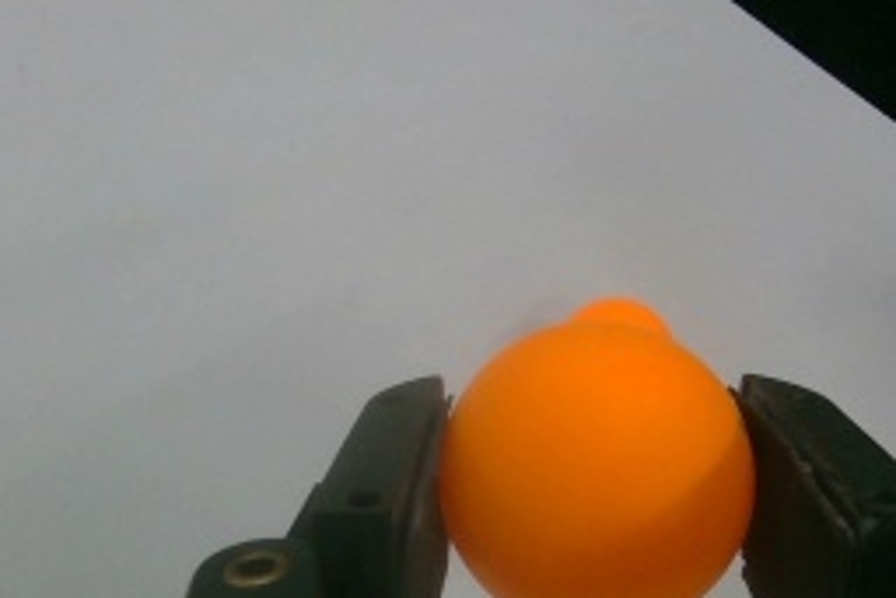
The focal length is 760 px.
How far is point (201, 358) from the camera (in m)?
0.220
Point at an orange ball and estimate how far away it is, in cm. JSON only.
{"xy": [596, 463], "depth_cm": 7.3}
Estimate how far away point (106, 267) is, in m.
0.227
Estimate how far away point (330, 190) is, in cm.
27.6
